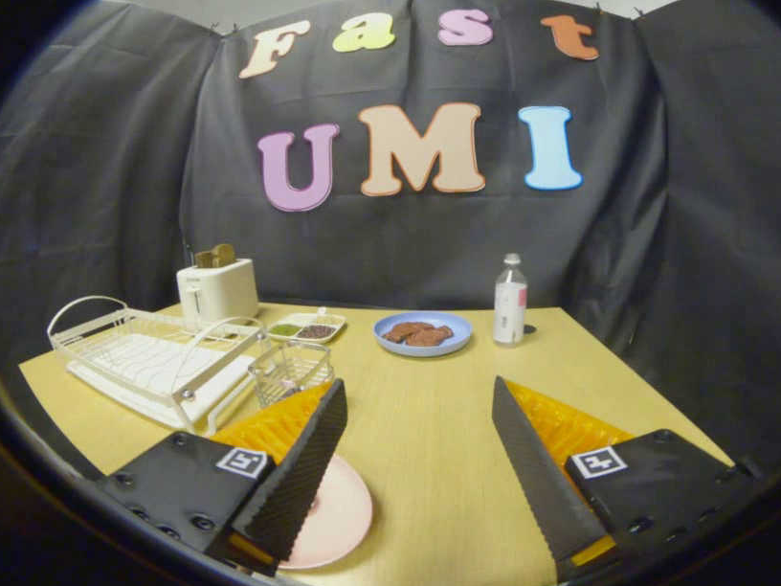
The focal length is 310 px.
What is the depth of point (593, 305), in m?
0.80
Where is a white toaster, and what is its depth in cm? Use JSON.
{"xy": [217, 291], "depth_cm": 52.6}
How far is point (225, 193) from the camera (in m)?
0.87
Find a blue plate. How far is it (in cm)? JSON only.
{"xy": [435, 317], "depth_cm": 71.0}
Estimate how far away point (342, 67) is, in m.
0.80
